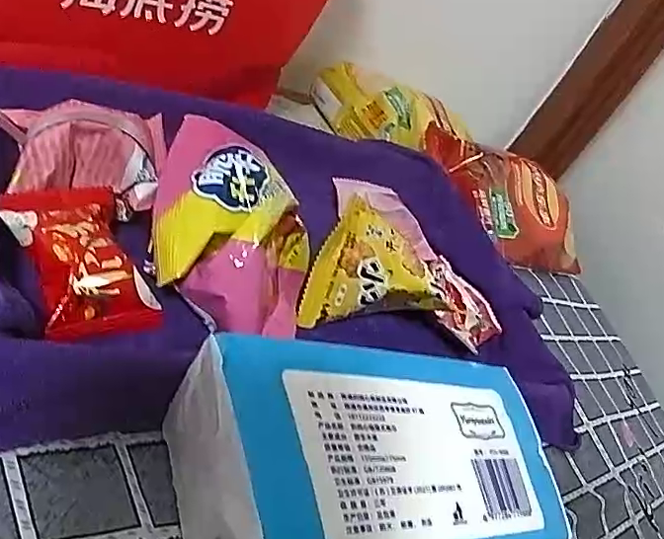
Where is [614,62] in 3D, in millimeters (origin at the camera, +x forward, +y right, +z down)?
(698, 372, -287)

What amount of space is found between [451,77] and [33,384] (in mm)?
602

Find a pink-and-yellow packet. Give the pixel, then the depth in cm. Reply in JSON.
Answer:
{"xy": [232, 210], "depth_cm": 25.3}

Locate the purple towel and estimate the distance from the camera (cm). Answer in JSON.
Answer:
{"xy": [5, 398], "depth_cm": 17.2}

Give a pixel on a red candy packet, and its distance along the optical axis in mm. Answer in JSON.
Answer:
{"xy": [88, 259], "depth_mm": 228}

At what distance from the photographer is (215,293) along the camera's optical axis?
9.82 inches

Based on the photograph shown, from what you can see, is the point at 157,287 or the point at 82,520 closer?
the point at 82,520

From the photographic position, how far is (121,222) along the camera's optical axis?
0.895ft

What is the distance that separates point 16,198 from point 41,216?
0.55 inches

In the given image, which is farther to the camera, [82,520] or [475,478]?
[475,478]

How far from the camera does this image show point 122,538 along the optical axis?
181 mm

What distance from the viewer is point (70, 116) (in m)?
0.245

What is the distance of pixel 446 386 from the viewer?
24.2 centimetres

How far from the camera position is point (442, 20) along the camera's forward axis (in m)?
0.594

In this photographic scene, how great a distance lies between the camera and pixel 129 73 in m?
0.348

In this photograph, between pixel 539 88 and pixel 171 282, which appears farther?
pixel 539 88

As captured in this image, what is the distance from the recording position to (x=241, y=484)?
0.543 ft

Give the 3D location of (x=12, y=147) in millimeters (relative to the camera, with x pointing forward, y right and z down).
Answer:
(258, -144, -66)

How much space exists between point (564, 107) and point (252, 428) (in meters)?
0.721

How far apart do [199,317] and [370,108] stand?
0.308 meters
